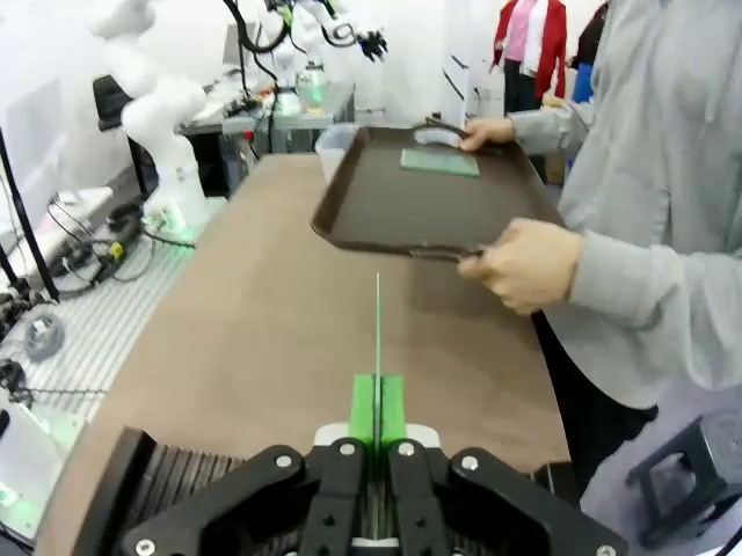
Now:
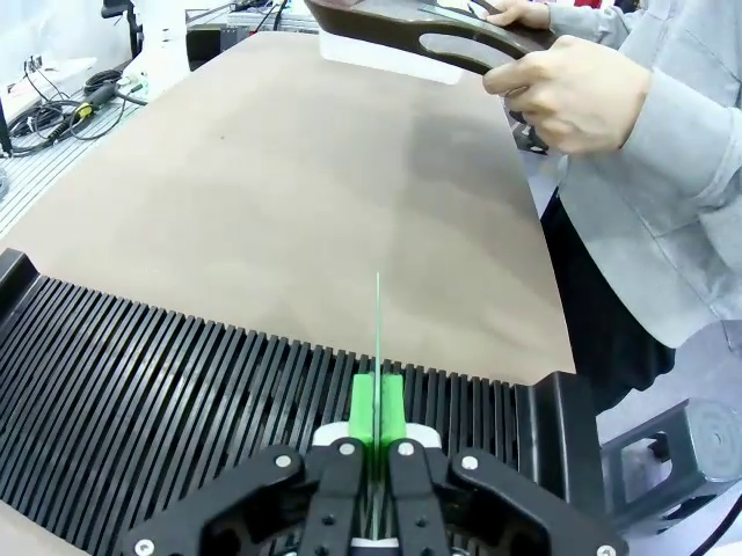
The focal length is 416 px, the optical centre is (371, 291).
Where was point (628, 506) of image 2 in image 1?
[664, 519]
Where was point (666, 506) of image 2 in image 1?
[700, 510]
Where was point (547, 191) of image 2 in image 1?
hidden
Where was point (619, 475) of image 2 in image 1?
[652, 493]
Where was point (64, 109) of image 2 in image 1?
[96, 249]
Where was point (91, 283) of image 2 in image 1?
[198, 442]
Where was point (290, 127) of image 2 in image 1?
[317, 275]
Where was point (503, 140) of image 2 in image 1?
hidden
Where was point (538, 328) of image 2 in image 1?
[534, 423]
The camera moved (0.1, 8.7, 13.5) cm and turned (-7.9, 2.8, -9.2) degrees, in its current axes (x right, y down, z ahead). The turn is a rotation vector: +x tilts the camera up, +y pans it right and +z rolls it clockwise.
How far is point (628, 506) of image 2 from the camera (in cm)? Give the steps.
In image 1: (664, 519)
Lens distortion: too large to triangulate
Depth by eye ≈ 91.7 cm
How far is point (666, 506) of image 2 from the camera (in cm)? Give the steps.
In image 1: (700, 510)
Lens distortion: too large to triangulate
Depth by eye ≈ 80.7 cm
